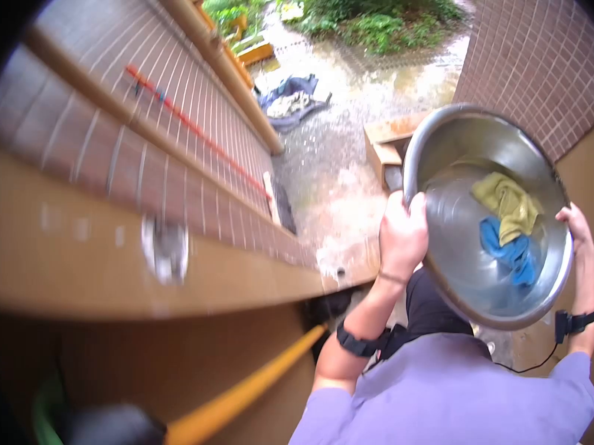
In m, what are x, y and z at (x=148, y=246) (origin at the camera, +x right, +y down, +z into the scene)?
(-0.193, 0.028, 0.250)

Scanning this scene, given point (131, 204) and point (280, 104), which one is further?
point (280, 104)

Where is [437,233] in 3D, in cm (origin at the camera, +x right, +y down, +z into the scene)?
(28.7, 2.0, 40.5)

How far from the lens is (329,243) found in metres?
1.508

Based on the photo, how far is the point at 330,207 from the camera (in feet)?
5.199

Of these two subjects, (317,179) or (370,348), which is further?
(317,179)

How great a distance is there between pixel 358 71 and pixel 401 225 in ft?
7.846

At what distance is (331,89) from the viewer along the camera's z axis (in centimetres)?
195.5

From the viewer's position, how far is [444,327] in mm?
449

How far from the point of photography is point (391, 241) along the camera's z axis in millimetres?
272

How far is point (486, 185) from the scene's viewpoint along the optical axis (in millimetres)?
377

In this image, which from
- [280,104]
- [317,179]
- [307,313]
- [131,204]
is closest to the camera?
[131,204]

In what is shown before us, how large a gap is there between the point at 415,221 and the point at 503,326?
22.8 cm

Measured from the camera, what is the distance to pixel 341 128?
5.774 ft

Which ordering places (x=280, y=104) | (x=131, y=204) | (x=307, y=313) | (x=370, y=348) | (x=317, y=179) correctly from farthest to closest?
(x=280, y=104), (x=317, y=179), (x=307, y=313), (x=370, y=348), (x=131, y=204)

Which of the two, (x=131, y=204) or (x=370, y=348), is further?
(x=370, y=348)

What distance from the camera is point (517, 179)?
333mm

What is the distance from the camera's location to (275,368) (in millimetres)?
536

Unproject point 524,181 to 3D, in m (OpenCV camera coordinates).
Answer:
(0.525, -0.107, 0.325)

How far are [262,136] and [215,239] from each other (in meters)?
1.354

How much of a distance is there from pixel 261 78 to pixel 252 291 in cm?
269.6

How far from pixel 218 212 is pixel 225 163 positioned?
1.926ft

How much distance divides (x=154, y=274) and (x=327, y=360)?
28.6 centimetres
